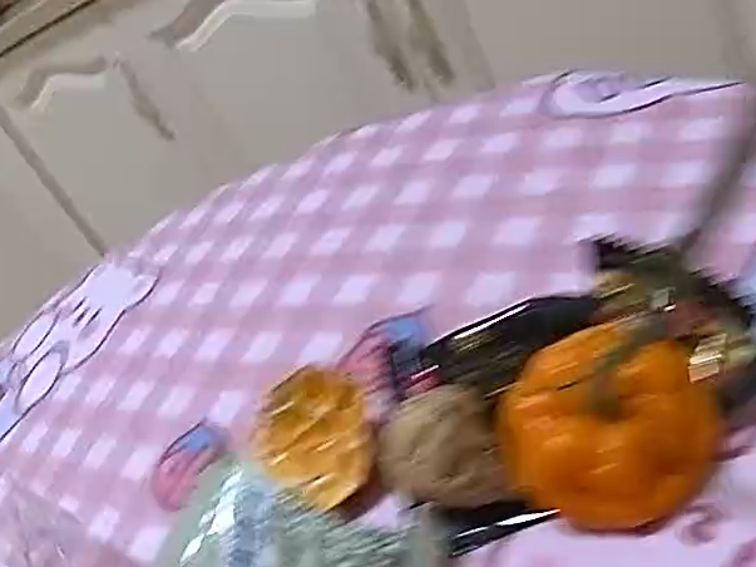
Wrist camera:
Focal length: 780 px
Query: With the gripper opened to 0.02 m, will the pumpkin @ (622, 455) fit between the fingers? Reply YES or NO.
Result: NO
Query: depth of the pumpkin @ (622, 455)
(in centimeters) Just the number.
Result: 14.4
